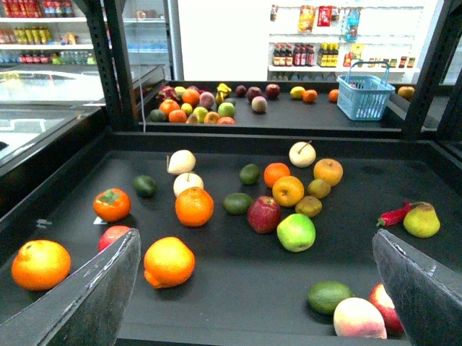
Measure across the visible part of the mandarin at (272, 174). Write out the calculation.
Real size ≈ 8.1 cm
Opposite edges: (264, 180), (286, 165)
Size in the image = √((286 − 264)² + (180 − 165)²) = 27 px
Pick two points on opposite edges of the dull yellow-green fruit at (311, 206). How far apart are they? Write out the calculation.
Real size ≈ 5.9 cm
Opposite edges: (299, 202), (321, 210)
Size in the image = √((321 − 299)² + (210 − 202)²) = 23 px
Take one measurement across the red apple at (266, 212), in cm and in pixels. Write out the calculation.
Real size ≈ 8.7 cm
Opposite edges: (252, 228), (277, 202)
Size in the image = √((277 − 252)² + (228 − 202)²) = 36 px
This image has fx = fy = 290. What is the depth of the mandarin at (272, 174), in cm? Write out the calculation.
Distance = focal length × real size / size in the image = 290 × 8.1 / 27 = 87.0 cm
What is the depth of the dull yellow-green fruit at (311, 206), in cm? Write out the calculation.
Distance = focal length × real size / size in the image = 290 × 5.9 / 23 = 74.4 cm
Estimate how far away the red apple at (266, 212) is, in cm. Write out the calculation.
Distance = focal length × real size / size in the image = 290 × 8.7 / 36 = 70.1 cm
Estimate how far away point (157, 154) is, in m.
1.058
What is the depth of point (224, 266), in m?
0.619
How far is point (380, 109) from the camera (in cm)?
140.8
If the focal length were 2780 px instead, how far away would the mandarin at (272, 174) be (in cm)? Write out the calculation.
Distance = focal length × real size / size in the image = 2780 × 8.1 / 27 = 834.0 cm
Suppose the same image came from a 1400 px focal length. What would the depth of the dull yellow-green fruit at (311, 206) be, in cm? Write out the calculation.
Distance = focal length × real size / size in the image = 1400 × 5.9 / 23 = 359.1 cm
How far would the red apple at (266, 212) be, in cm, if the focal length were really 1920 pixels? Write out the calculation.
Distance = focal length × real size / size in the image = 1920 × 8.7 / 36 = 464.0 cm
